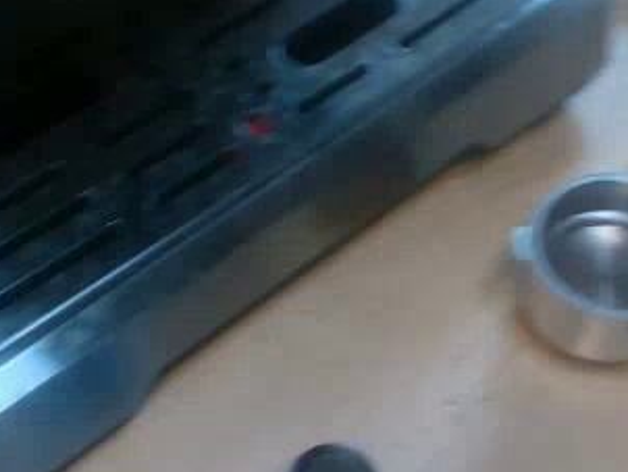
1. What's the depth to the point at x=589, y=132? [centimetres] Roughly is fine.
51 centimetres
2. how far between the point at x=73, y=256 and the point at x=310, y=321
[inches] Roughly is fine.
4 inches
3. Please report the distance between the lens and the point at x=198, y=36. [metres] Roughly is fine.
0.45 metres
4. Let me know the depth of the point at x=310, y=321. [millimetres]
446 millimetres
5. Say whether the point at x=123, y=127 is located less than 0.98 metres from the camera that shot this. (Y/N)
Y
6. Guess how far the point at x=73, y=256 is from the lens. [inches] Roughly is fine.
15 inches
